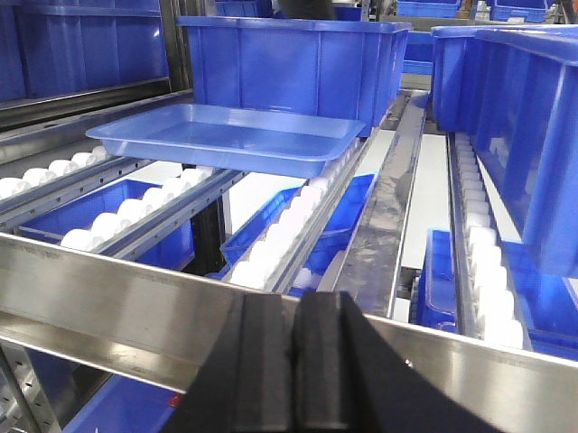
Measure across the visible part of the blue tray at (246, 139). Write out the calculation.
Real size ≈ 31.5 cm
Edge pixels: (103, 125), (345, 150)
Size in the image = sqrt((345 - 103)^2 + (150 - 125)^2) = 243 px
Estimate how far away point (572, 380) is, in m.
0.23
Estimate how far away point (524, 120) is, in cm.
41.9
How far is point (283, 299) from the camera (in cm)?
21.6
